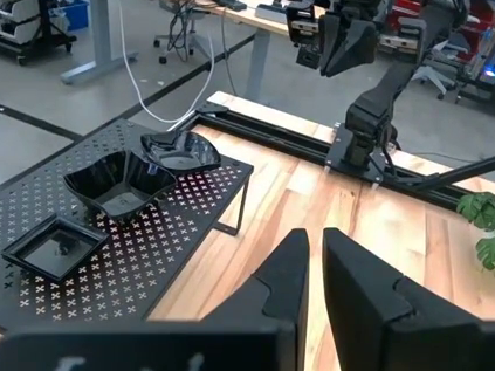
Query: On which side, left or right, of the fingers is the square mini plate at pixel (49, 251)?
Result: For the square mini plate at pixel (49, 251), it's left.
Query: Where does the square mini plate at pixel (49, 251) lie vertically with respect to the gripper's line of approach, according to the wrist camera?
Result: Move 12.3 cm down.
